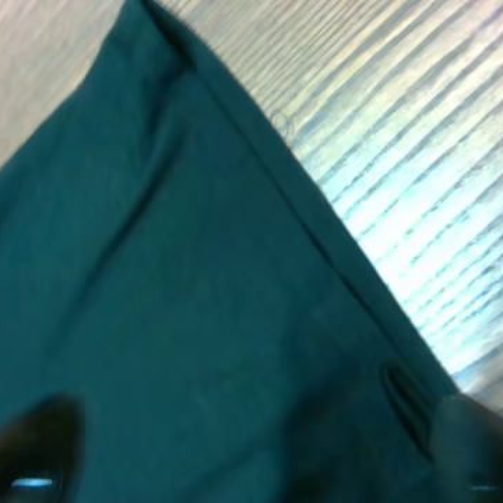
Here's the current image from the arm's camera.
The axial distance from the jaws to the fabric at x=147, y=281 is 12 cm.
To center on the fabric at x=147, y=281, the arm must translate left.
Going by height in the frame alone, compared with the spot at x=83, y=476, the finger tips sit higher.
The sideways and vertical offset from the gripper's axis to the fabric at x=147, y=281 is 6 cm left and 3 cm down.
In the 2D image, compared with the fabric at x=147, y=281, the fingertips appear lower.
